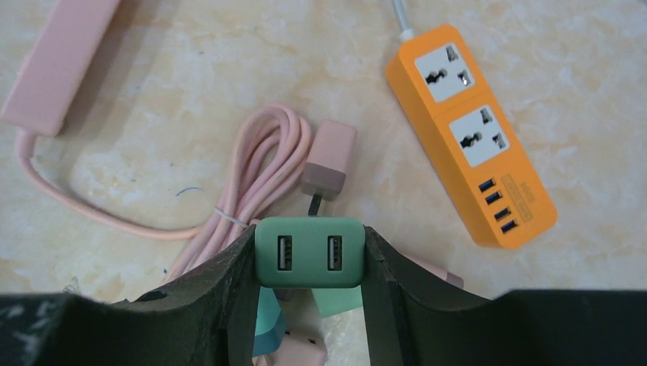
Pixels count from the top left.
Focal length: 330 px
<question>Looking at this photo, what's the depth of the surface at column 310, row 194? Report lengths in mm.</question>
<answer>232</answer>
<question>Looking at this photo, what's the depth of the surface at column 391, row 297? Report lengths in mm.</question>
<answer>82</answer>
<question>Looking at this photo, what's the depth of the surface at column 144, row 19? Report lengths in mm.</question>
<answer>257</answer>
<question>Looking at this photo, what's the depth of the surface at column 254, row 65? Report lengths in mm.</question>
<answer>258</answer>
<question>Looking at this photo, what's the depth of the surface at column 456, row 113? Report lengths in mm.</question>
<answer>225</answer>
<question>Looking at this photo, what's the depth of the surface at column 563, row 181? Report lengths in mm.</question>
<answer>262</answer>
